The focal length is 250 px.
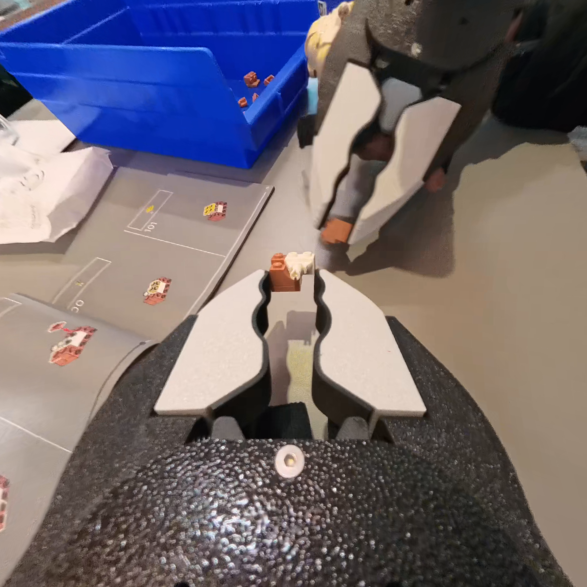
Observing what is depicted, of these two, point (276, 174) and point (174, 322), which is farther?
point (276, 174)

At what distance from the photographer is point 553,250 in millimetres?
182

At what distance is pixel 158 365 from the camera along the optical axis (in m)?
0.07

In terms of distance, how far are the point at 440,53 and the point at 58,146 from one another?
0.44m

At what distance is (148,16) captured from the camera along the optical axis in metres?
0.35

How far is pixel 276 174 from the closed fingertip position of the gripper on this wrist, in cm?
16.4

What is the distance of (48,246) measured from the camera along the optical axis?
0.24 meters

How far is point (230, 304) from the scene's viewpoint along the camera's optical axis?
99 mm

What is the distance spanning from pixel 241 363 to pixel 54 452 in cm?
13.0

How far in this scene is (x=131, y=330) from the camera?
0.585 feet

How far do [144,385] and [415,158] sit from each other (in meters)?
0.17

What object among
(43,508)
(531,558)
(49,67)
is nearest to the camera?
(531,558)

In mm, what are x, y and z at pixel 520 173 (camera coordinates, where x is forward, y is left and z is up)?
(223, -206, 108)

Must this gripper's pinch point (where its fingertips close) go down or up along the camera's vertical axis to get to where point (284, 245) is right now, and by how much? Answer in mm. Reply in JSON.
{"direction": "up", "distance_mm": 31}

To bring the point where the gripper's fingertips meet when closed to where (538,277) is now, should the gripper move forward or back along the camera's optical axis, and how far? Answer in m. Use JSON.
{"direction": "forward", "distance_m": 0.031}

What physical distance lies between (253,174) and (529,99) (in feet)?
0.88

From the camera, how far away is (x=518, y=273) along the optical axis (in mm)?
177

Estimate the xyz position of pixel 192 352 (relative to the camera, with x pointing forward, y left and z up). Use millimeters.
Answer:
(78, 32, -19)

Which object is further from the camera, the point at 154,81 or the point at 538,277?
the point at 154,81

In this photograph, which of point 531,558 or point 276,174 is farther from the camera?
point 276,174

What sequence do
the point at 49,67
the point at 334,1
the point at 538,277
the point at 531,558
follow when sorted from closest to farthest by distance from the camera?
the point at 531,558, the point at 538,277, the point at 49,67, the point at 334,1

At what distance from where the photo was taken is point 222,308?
0.10m

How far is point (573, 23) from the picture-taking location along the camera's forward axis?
0.18 metres

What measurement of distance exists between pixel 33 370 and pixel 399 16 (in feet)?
0.90

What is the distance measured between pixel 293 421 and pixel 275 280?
84mm

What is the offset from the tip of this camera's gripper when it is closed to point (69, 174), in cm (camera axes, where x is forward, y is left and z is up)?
(10.2, 22.1, 10.7)

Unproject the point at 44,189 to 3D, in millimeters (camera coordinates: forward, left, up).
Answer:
(240, 242, 101)
